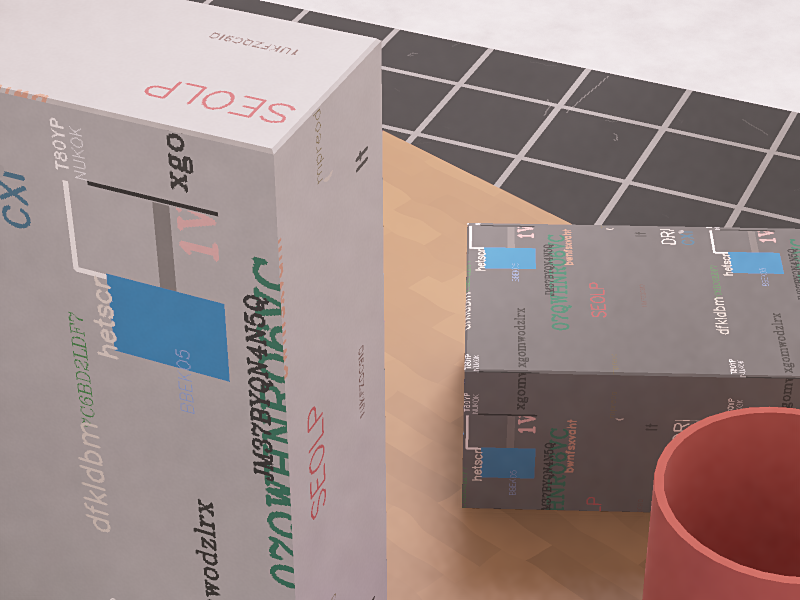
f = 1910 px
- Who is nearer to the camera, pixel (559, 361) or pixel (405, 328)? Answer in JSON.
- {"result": "pixel (559, 361)"}
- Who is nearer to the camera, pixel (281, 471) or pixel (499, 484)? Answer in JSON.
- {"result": "pixel (281, 471)"}
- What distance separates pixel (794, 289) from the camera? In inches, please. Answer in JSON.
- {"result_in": 29.1}
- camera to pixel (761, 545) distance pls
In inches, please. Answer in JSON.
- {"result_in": 26.3}
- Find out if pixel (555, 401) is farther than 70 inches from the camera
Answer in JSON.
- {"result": false}
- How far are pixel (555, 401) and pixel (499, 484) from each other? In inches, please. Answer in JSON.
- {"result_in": 1.8}
